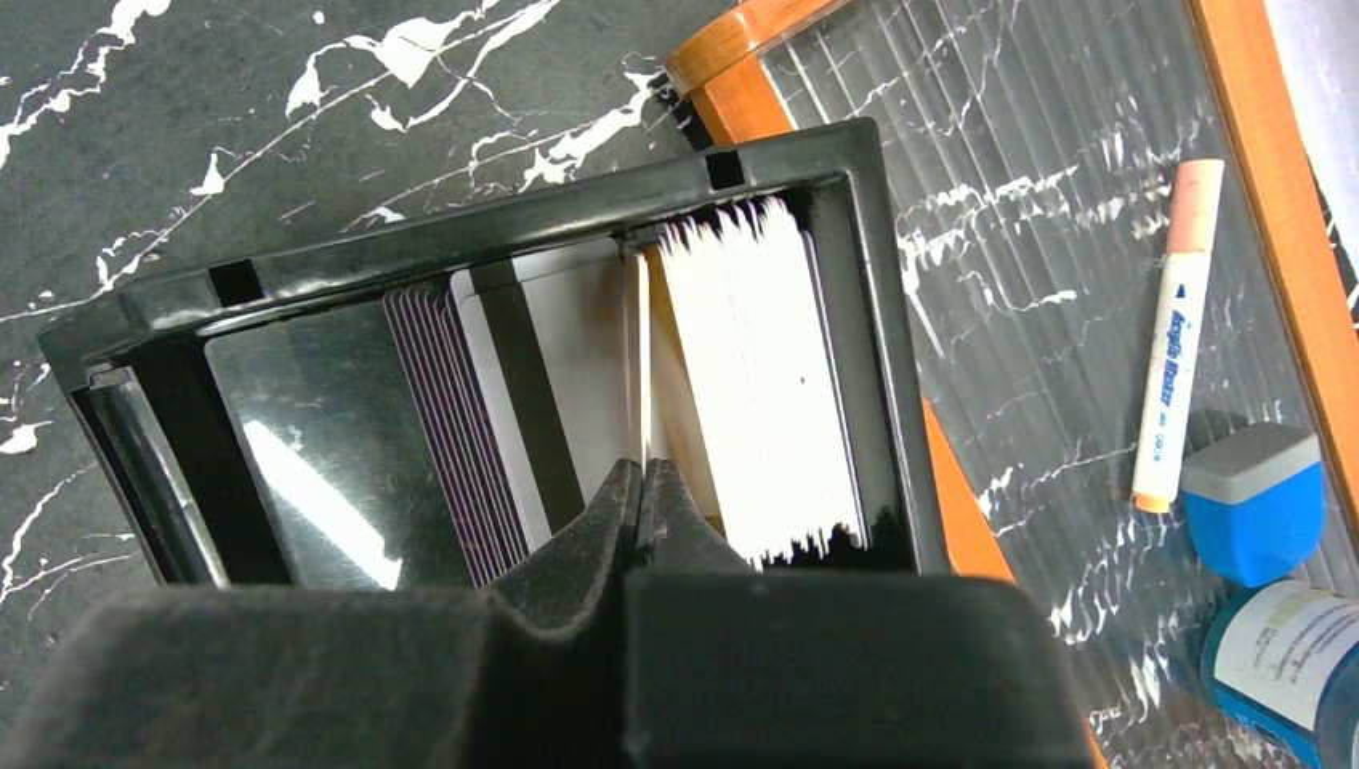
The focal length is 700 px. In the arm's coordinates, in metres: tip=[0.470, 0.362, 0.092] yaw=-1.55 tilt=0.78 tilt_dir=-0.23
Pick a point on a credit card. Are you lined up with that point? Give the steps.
Credit card: pixel (641, 354)
Where the gripper would land, going straight down: (609, 434)
Offset right in the picture ≈ 0.005 m
Offset up in the picture ≈ 0.024 m
Picture right, in the arm's axes = (cos(yaw), sin(yaw)) = (cos(-1.55), sin(-1.55)) = (0.021, -1.000)
Picture up, in the arm's axes = (-sin(yaw), cos(yaw)) = (1.000, 0.021)
Move = offset right * picture right + offset up * picture up = 0.005 * (0.021, -1.000) + 0.024 * (1.000, 0.021) = (0.024, -0.004) m
Goal = tip + move = (0.470, 0.362) + (0.024, -0.004) = (0.494, 0.358) m
Distance to move = sqrt(0.024^2 + (-0.004)^2) = 0.024 m
Lined up (within 0.02 m)? 0.024 >= 0.02, so no
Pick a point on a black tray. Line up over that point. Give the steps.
Black tray: pixel (483, 229)
Where the gripper would land, going straight down: (609, 434)
Offset right in the picture ≈ -0.031 m
Offset up in the picture ≈ 0.050 m
Picture right, in the arm's axes = (cos(yaw), sin(yaw)) = (cos(-1.55), sin(-1.55)) = (0.021, -1.000)
Picture up, in the arm's axes = (-sin(yaw), cos(yaw)) = (1.000, 0.021)
Move = offset right * picture right + offset up * picture up = -0.031 * (0.021, -1.000) + 0.050 * (1.000, 0.021) = (0.049, 0.032) m
Goal = tip + move = (0.470, 0.362) + (0.049, 0.032) = (0.519, 0.394) m
Distance to move = sqrt(0.049^2 + 0.032^2) = 0.059 m
Lined up to begin with (within 0.02 m)? 0.059 >= 0.02, so no
